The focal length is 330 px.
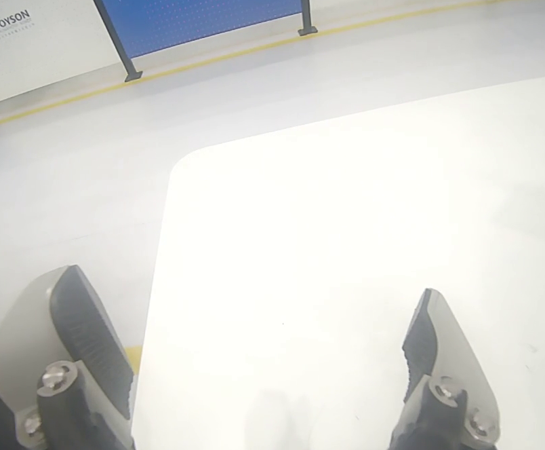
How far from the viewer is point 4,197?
1906 mm

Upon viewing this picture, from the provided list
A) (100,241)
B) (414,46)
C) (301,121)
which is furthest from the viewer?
(414,46)

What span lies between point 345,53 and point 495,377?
2482 mm

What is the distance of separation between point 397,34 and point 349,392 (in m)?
2.733

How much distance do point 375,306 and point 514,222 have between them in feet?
0.516

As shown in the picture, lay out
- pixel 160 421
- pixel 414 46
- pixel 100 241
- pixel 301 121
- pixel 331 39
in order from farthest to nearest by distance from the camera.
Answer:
pixel 331 39 → pixel 414 46 → pixel 301 121 → pixel 100 241 → pixel 160 421

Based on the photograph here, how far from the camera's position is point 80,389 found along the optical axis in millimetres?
71

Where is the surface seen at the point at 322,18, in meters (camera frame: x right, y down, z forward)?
(0.377, -1.559, 2.692)

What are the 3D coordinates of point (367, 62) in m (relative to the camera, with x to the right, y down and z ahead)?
(0.595, -1.010, 2.195)

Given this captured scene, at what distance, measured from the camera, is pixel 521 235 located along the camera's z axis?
0.290 meters

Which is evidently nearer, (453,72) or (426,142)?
(426,142)

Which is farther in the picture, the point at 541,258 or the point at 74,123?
the point at 74,123

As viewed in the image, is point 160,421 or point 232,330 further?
point 232,330

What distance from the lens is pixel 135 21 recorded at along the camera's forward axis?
98.54 inches

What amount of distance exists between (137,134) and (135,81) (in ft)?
2.890

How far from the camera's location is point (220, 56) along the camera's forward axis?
2.720m

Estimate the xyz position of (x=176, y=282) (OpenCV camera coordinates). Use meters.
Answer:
(-0.098, 0.058, 0.326)

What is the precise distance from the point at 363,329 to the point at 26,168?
2.537 metres

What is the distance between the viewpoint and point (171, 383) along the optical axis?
9.81 inches

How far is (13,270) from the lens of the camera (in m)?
1.441

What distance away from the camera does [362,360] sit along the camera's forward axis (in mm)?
236

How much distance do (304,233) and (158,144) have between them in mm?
1848

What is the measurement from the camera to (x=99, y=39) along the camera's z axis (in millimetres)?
2554
